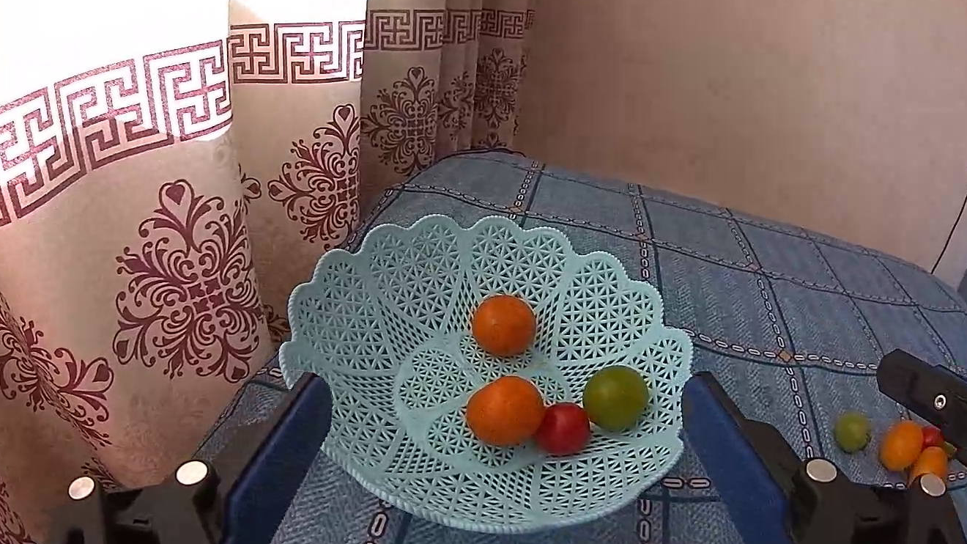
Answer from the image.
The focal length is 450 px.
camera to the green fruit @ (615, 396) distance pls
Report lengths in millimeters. The green fruit @ (615, 396) sits about 211 millimeters away.
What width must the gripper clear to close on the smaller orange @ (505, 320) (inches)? Approximately 1.5 inches.
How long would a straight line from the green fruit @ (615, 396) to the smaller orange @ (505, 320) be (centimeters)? Straight line: 8.0 centimeters.
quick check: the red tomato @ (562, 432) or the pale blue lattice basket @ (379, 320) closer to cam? The red tomato.
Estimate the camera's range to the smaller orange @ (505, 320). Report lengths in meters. Roughly 0.260 meters from the viewpoint.
